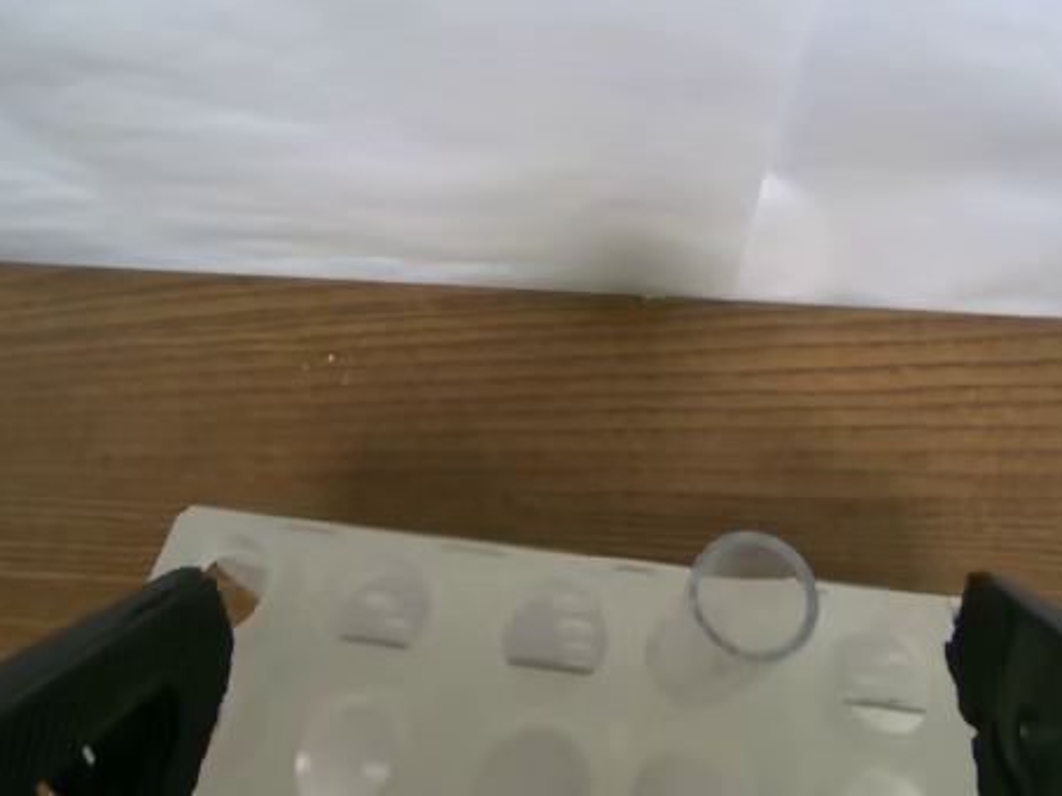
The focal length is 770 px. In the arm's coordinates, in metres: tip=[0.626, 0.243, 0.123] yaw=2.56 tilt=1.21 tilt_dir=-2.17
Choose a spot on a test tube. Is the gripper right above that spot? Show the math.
Test tube: pixel (743, 617)
Where the gripper would land: (600, 690)
Offset right in the picture ≈ 0.025 m
Offset up in the picture ≈ 0.013 m
Picture right, in the arm's axes = (cos(yaw), sin(yaw)) = (cos(2.56), sin(2.56)) = (-0.836, 0.549)
Picture up, in the arm's axes = (-sin(yaw), cos(yaw)) = (-0.549, -0.836)
Move = offset right × picture right + offset up × picture up = 0.025 × (-0.836, 0.549) + 0.013 × (-0.549, -0.836) = (-0.028, 0.003) m
Target = tip + move = (0.626, 0.243) + (-0.028, 0.003) = (0.598, 0.246) m
Distance to move = √((-0.028)² + 0.003²) = 0.028 m
Lined up (within 0.02 m)? 0.028 ≥ 0.02, so no
